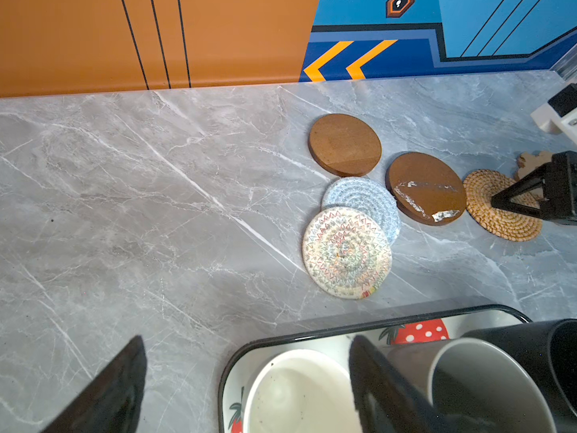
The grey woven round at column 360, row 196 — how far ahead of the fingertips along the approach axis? ~26.8 cm.
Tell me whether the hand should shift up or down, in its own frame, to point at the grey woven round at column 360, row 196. Down.
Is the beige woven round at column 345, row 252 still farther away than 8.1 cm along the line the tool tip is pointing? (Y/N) Y.
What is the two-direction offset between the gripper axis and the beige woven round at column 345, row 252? 12.0 cm right, 11.1 cm down.
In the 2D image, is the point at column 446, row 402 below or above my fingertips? Below.
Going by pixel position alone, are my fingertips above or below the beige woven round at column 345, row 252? Below.
